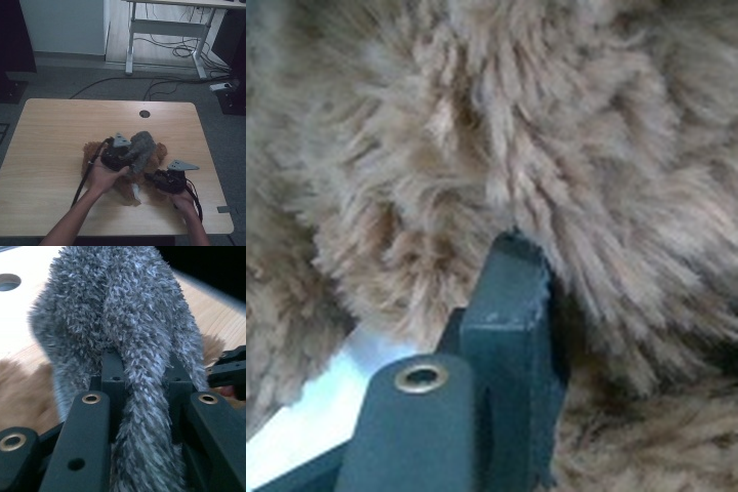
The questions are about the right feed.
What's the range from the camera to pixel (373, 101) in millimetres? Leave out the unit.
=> 97
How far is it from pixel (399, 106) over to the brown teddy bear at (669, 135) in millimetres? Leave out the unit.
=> 38
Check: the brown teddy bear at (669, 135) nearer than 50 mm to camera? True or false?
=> False.
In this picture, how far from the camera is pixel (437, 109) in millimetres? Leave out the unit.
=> 89
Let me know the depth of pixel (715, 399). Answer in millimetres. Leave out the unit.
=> 85
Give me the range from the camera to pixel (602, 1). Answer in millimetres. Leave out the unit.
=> 74
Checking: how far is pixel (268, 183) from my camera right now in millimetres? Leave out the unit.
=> 139
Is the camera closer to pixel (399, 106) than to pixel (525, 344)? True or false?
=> False.
